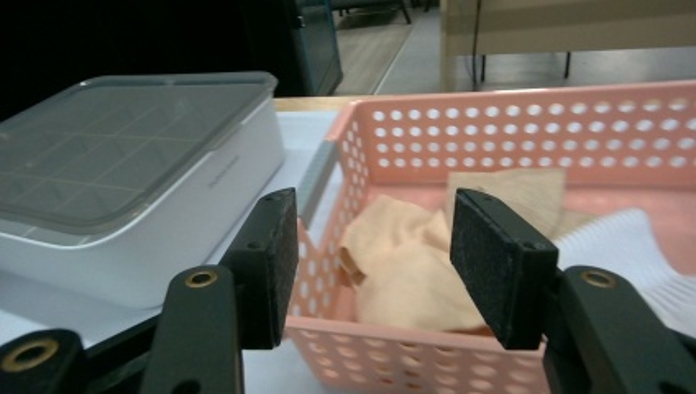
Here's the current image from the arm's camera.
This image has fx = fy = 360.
**Question:** Assess if the point at 531,56 is at a larger distance from the camera than the tan cloths @ 411,263. Reply YES or NO.
**Answer:** YES.

**Question:** For this image, determine the depth of the point at 427,352. [inches] A rough figure will do.
**Answer:** 6

**Question:** In this picture, how far from the camera is the point at 311,100 (inches)? A rough figure will do.
**Answer:** 22

**Question:** Checking: how far is the point at 450,189 from my camera right now (inches)? A rough figure will do.
**Answer:** 11

**Question:** depth of the point at 476,64
[inches] A rough figure will do.
**Answer:** 81

**Question:** the point at 406,173 further than 30 in from cam
Reply YES or NO.
**Answer:** NO.

**Question:** Along the viewing direction, how far away is the point at 593,187 (inches)? A rough figure will do.
**Answer:** 11

**Question:** How far do you reckon the point at 311,100 is from the tan cloths @ 411,263 (inches)? A rough figure will do.
**Answer:** 15

